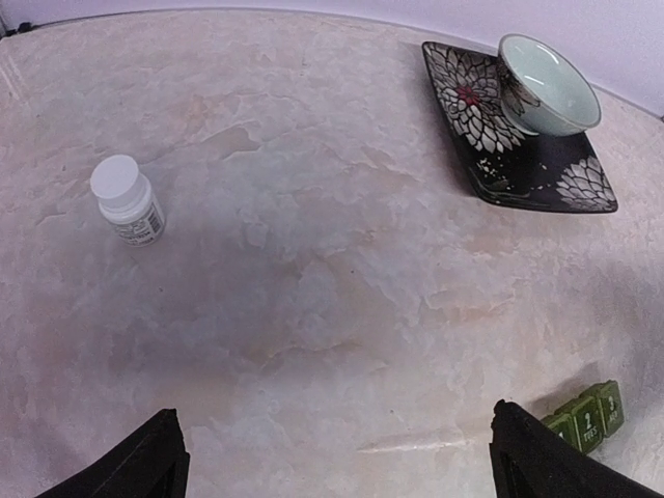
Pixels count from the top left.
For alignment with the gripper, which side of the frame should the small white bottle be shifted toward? right
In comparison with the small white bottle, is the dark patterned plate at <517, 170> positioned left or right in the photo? right
